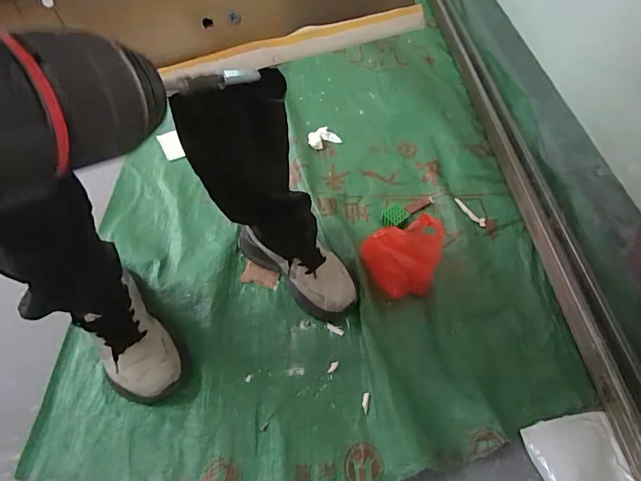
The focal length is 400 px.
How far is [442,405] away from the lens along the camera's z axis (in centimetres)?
66.9

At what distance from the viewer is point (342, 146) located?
103.9cm

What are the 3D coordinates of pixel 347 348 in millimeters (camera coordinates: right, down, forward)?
(52, 191, 735)

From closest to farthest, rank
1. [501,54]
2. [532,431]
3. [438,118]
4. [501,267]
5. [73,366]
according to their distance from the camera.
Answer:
1. [532,431]
2. [73,366]
3. [501,267]
4. [438,118]
5. [501,54]

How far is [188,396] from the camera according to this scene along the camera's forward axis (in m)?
0.69

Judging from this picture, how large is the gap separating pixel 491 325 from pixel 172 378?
1.862 ft

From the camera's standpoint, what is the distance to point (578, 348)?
71.4 cm

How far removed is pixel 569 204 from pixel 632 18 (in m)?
1.18

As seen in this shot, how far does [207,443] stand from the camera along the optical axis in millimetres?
653

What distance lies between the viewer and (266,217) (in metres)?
0.69

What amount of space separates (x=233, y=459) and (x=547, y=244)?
70.7cm

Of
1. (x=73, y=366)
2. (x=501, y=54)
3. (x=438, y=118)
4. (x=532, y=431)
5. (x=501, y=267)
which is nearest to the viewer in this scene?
(x=532, y=431)

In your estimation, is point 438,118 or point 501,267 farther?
point 438,118

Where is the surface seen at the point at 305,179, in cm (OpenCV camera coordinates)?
(-3.2, -14.4, 93.3)

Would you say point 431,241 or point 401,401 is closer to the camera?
point 401,401

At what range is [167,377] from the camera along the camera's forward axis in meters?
0.68

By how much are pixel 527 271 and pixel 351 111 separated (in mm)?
632

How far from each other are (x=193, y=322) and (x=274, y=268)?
0.576ft

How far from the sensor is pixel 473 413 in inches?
25.39

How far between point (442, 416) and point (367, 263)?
29.1 centimetres

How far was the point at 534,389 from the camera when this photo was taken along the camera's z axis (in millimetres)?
685

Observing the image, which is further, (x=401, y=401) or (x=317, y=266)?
(x=317, y=266)

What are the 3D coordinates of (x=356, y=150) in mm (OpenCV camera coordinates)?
(99, -238, 1040)
